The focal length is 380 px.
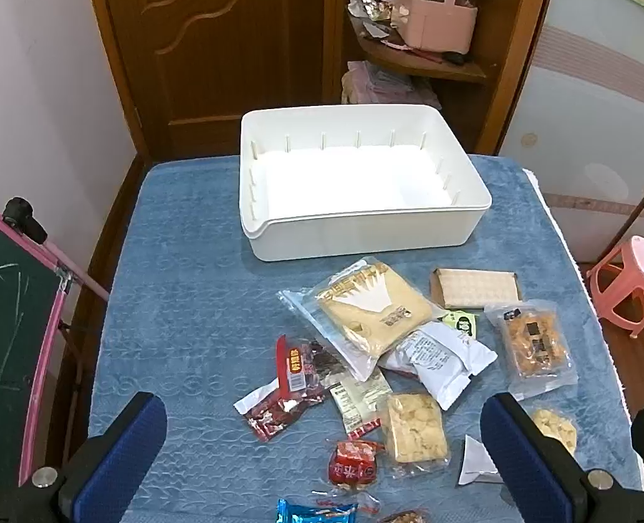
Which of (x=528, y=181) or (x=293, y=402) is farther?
(x=528, y=181)

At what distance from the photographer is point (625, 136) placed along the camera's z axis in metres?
0.883

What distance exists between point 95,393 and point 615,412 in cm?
70.0

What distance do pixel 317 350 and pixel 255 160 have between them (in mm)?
349

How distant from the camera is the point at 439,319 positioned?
463 millimetres

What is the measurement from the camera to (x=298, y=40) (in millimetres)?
1285

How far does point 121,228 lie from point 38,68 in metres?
0.758

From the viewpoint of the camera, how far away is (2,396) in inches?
16.40

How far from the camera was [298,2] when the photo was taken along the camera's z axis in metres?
1.152

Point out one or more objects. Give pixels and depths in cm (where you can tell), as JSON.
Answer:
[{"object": "brown box", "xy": [474, 287], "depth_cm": 49.1}, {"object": "large yellow bag", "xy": [371, 311], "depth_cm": 43.0}, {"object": "white bin", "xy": [366, 234], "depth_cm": 48.5}, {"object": "red wrapper", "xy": [290, 386], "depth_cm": 41.8}, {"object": "white pouch", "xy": [437, 361], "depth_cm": 38.7}, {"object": "clear biscuit pack", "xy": [535, 342]}]

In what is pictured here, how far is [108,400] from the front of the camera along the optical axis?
40.1cm

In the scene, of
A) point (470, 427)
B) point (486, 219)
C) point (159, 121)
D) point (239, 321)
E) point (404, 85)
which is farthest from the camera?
point (159, 121)

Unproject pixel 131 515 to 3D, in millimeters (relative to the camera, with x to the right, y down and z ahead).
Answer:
(-216, 280, 322)

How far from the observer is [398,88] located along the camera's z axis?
3.774 feet

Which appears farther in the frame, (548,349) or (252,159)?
(252,159)

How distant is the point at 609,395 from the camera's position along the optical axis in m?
0.404

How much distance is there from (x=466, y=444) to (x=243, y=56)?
1452 mm

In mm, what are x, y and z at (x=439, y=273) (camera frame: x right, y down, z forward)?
(159, 16, 503)
